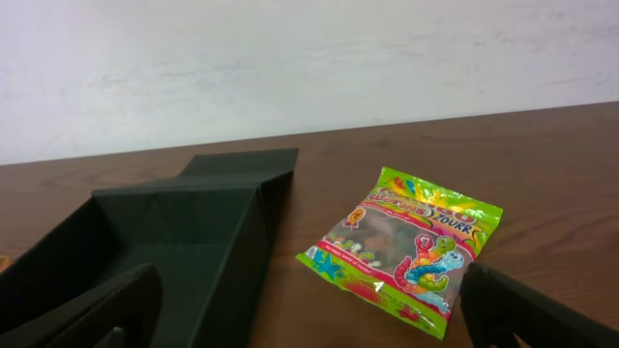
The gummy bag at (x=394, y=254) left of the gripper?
Nope.

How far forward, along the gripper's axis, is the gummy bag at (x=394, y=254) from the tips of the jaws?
0.159 m forward.

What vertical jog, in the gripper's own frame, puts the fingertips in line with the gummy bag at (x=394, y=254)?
0.117 m down.

